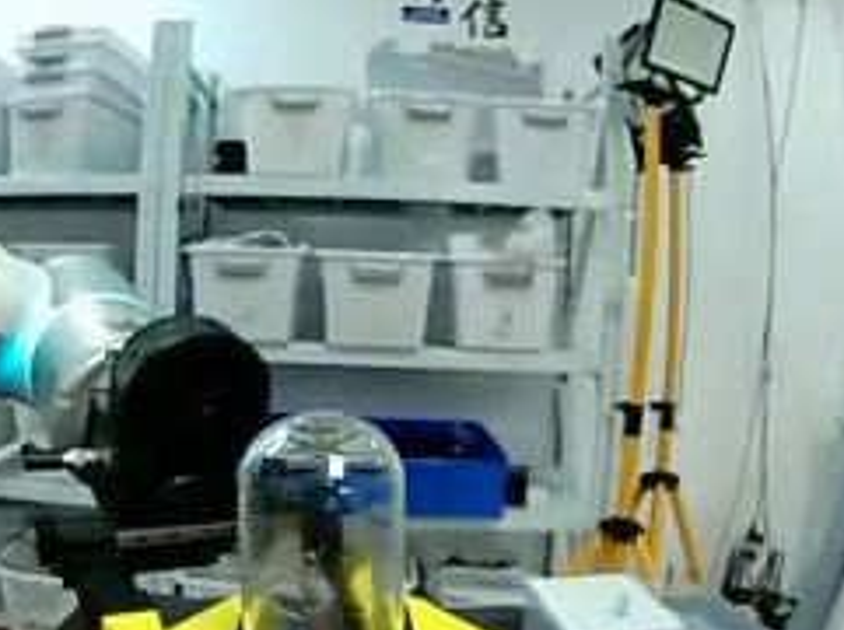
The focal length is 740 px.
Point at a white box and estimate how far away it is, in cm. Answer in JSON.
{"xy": [372, 288], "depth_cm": 175.2}
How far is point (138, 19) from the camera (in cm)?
236.6
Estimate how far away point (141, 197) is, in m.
1.836
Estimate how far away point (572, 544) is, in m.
2.203
